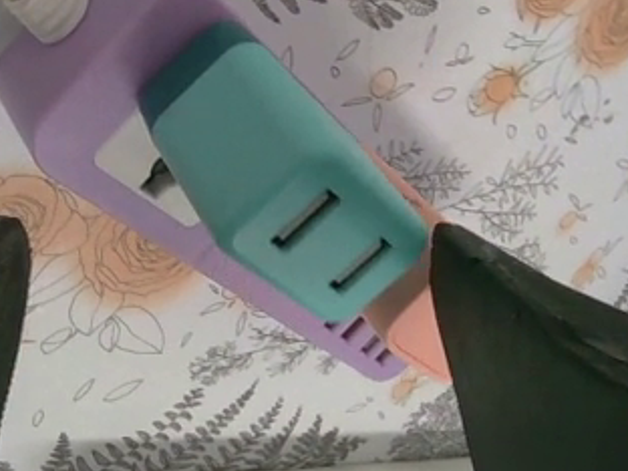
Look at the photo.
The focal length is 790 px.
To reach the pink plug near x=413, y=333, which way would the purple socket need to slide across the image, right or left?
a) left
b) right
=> b
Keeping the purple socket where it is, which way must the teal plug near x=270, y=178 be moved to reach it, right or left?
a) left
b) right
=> a
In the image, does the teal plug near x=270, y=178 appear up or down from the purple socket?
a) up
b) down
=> b
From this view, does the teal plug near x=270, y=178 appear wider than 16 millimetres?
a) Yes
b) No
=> a
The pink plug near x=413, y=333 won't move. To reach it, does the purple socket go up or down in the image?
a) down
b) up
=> a
